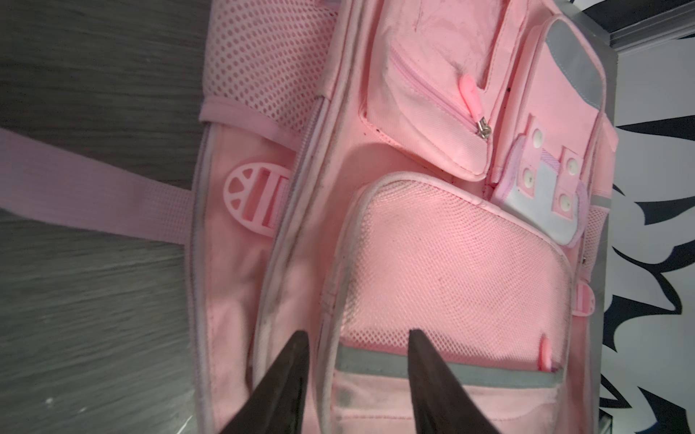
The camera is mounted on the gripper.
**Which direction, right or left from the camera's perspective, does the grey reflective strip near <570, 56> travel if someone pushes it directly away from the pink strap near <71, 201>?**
right

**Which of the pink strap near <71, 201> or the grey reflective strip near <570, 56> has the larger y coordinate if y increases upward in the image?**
the grey reflective strip

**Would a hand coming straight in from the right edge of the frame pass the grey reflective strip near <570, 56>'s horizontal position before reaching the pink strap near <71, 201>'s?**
yes

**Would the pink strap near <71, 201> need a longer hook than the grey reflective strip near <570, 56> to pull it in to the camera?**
no

